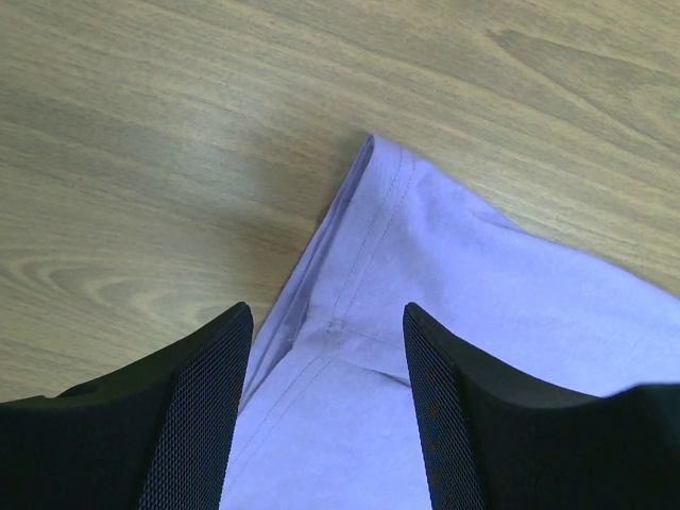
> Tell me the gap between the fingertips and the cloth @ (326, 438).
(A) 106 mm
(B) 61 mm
(A)
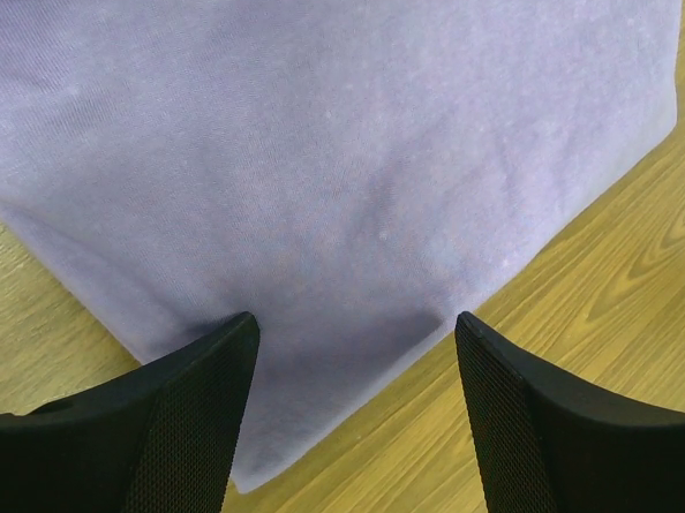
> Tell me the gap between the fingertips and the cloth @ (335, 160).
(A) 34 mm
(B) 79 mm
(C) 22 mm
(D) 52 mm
(D)
